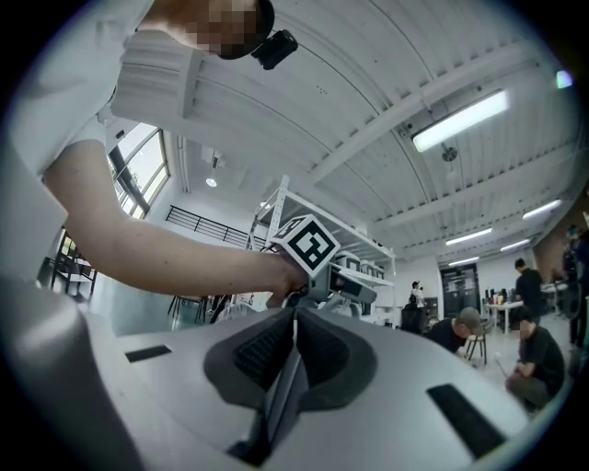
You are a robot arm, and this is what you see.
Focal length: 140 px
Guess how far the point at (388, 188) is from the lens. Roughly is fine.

The camera is 198 centimetres from the point at (388, 188).

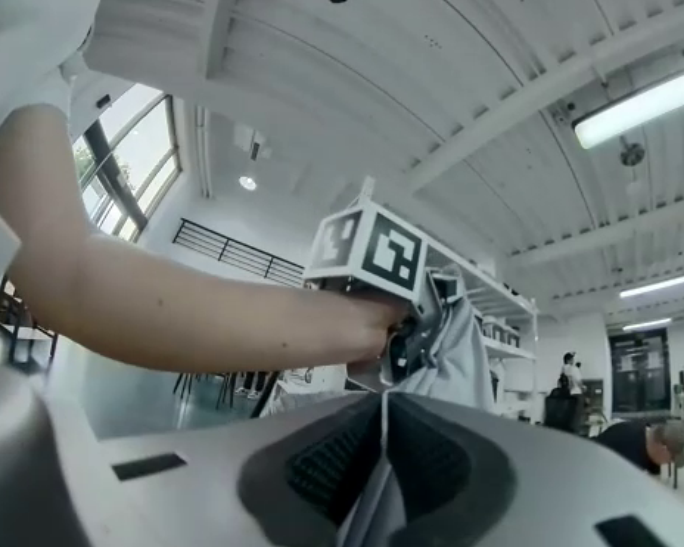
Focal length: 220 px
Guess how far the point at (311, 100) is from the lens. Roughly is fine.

The camera is 152 centimetres from the point at (311, 100).

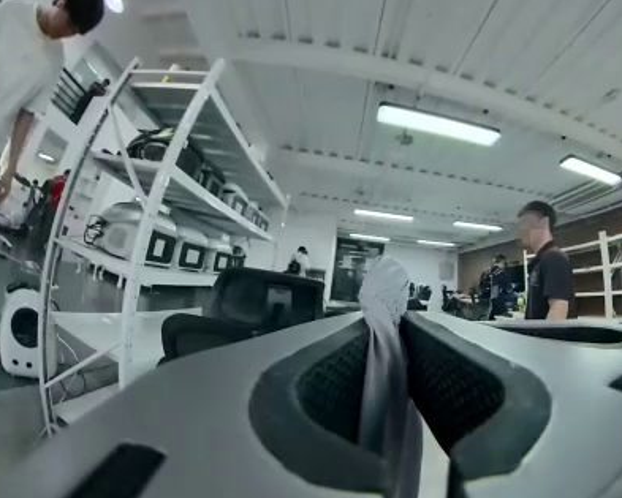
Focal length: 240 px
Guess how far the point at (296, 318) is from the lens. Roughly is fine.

The camera is 72 centimetres from the point at (296, 318).

